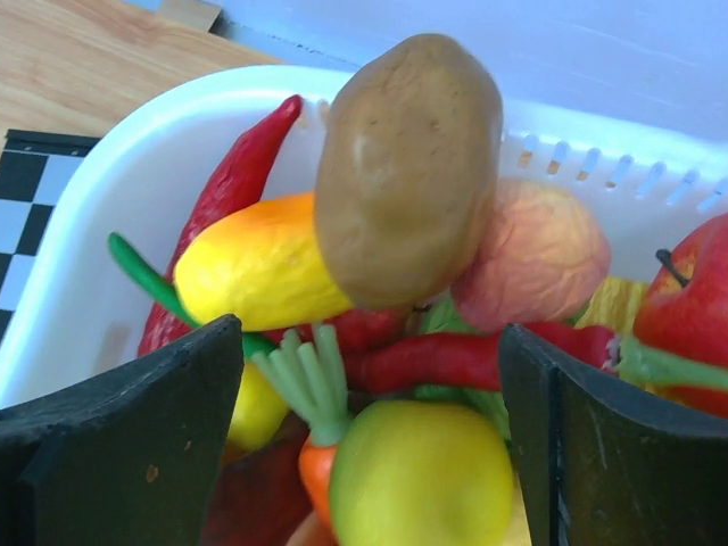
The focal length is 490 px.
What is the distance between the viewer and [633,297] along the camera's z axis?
196mm

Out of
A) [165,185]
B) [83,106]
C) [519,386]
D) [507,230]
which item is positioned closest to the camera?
[519,386]

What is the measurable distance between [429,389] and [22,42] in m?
0.44

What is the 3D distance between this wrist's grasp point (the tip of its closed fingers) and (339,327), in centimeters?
7.9

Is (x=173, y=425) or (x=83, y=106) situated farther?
(x=83, y=106)

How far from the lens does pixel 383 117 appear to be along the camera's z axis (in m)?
0.13

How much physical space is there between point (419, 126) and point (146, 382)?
9.2 cm

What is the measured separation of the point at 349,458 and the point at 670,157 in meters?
0.16

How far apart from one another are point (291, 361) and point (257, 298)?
34 mm

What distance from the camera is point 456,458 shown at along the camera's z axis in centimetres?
17.3

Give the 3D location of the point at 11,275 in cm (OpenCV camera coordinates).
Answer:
(-22.2, 0.2, 31.8)

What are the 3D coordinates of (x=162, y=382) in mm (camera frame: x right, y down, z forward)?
(-40, 22, 99)

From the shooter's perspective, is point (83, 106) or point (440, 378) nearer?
point (440, 378)

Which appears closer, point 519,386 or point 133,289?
point 519,386

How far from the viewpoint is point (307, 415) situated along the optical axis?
8.49 inches

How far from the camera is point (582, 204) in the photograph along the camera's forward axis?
185 millimetres

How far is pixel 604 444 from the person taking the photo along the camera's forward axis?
0.07 metres

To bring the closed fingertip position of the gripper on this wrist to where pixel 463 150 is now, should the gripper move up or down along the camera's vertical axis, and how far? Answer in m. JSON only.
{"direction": "up", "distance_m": 0.052}

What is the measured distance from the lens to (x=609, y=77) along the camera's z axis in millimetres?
274

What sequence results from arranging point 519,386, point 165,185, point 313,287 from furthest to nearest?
point 165,185, point 313,287, point 519,386

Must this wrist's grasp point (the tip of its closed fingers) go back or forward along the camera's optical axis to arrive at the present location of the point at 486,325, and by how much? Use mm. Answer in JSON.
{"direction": "forward", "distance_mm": 36}

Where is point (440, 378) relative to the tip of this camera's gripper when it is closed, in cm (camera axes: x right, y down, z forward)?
(3.0, 2.6, 5.0)

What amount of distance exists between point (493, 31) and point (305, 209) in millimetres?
176

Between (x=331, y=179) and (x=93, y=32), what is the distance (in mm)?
381

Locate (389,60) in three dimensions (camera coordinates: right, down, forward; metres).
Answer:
(0.008, -0.062, 0.142)

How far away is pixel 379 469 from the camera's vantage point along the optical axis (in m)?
0.17

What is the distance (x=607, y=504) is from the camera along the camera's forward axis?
0.230 ft
